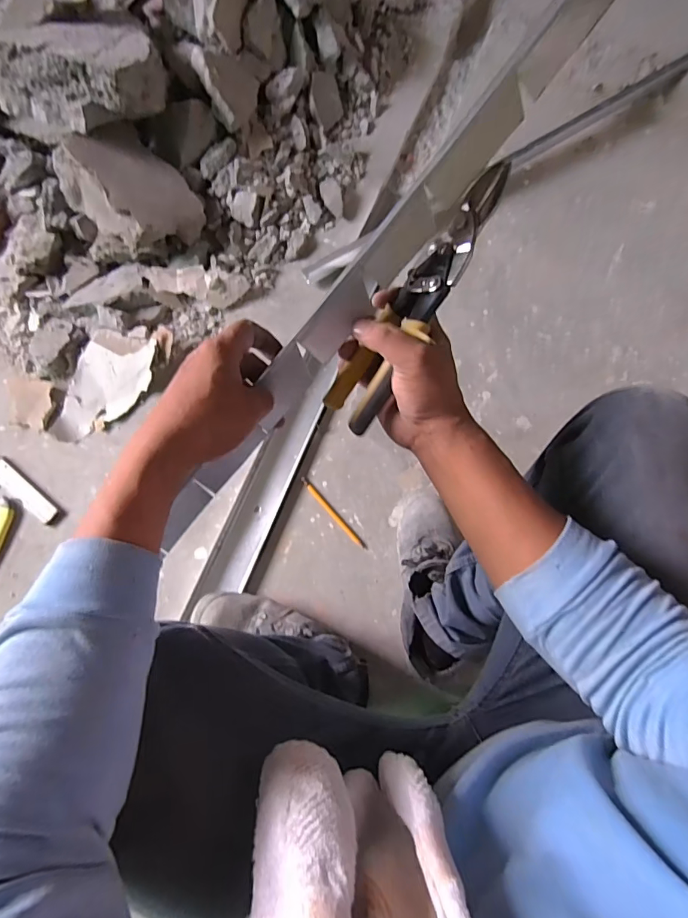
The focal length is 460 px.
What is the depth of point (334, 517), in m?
0.812
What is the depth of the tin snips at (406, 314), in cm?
39.5
